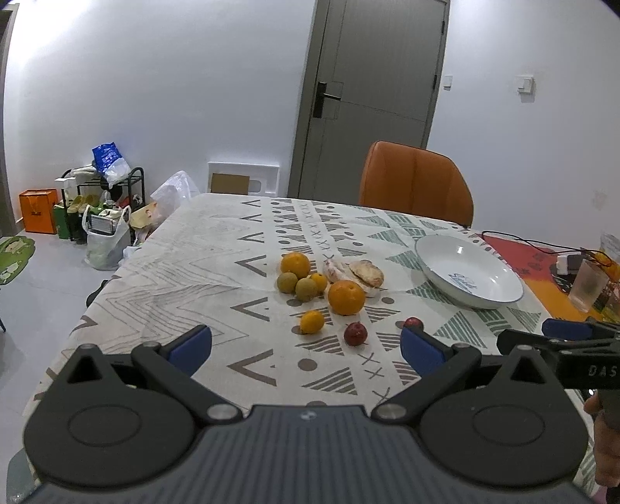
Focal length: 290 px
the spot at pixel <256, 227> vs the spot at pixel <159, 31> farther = spot at pixel <159, 31>
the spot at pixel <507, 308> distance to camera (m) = 0.40
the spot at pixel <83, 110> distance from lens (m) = 1.38
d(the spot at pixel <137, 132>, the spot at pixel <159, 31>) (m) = 0.71
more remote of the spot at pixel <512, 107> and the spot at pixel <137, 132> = spot at pixel <137, 132>
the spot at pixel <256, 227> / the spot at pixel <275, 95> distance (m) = 1.43
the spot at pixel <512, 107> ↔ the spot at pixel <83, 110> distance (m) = 2.62
